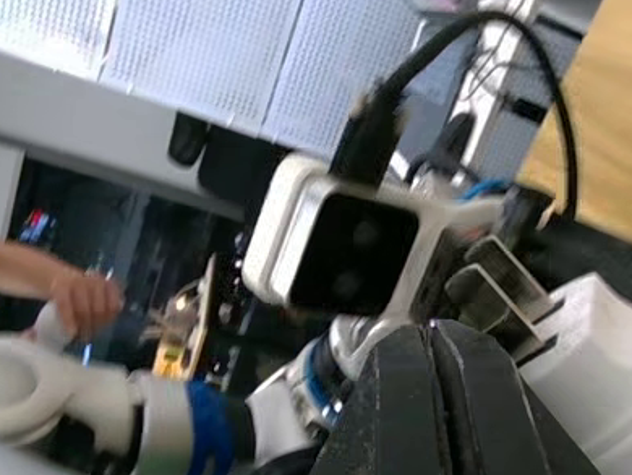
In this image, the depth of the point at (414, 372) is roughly 3.0 inches.
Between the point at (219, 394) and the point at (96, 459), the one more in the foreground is the point at (96, 459).
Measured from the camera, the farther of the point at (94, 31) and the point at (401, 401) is the point at (94, 31).
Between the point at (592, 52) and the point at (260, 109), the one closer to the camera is the point at (592, 52).
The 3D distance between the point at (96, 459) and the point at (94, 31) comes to 46.5 inches.
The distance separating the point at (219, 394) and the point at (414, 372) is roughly 13.5 inches.
